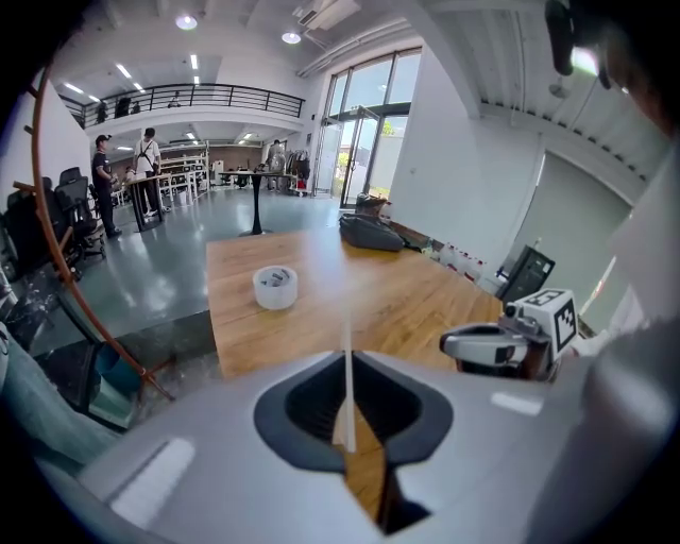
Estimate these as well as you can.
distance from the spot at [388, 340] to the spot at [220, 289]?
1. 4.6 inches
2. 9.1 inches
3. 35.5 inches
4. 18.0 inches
4.
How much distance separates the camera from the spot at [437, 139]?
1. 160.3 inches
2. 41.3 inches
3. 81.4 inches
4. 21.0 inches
3.
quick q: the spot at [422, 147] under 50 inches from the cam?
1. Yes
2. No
2.
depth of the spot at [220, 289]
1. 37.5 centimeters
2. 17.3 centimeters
1.
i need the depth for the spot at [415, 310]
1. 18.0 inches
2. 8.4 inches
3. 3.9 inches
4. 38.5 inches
1.
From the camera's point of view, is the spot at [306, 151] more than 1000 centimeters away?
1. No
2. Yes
1.
